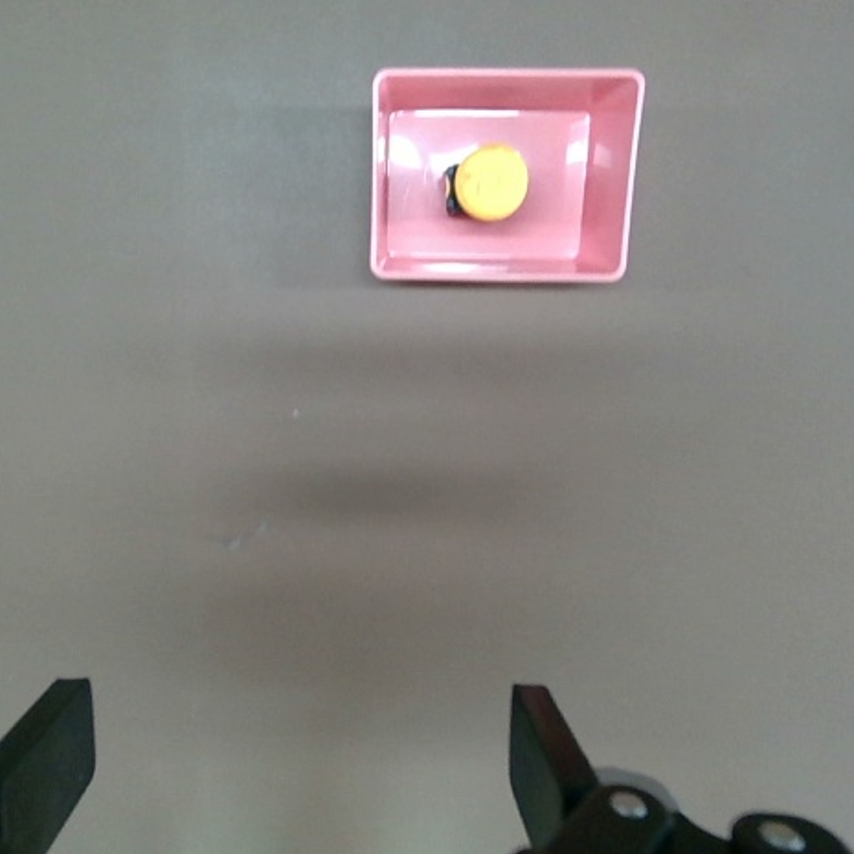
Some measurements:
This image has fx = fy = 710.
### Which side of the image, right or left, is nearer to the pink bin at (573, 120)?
right

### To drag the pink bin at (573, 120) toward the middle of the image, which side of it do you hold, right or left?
left

